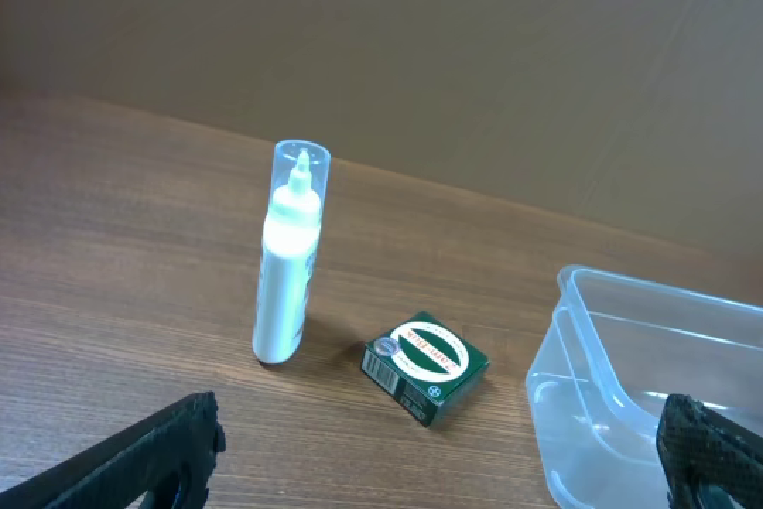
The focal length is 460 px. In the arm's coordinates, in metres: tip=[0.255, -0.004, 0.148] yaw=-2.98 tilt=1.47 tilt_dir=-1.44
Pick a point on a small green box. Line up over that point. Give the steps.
Small green box: pixel (423, 365)
Spot straight below the gripper: below the image
Offset right in the image ≈ 0.027 m
Offset up in the image ≈ 0.152 m
Image right, in the arm's axes = (cos(yaw), sin(yaw)) = (cos(-2.98), sin(-2.98)) = (-0.987, -0.161)
Image up, in the arm's axes = (-sin(yaw), cos(yaw)) = (0.161, -0.987)
Move = offset right × image right + offset up × image up = 0.027 × (-0.987, -0.161) + 0.152 × (0.161, -0.987) = (-0.002, -0.154) m
Target = tip + move = (0.255, -0.004) + (-0.002, -0.154) = (0.253, -0.158) m
Distance to move = √((-0.002)² + (-0.154)²) = 0.154 m
Lined up to begin with (within 0.02 m)? 0.154 ≥ 0.02, so no
